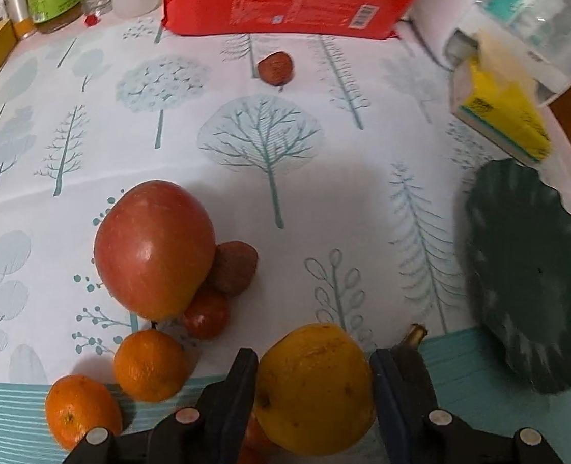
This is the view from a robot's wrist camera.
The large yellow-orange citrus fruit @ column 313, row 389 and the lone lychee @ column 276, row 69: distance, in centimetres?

25 centimetres

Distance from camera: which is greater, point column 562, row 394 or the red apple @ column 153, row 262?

point column 562, row 394

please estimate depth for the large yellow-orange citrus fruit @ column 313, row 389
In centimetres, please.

9 centimetres

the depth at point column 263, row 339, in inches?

7 inches

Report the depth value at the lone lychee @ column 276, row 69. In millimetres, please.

247 millimetres

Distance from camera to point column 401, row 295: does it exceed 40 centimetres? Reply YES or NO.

NO

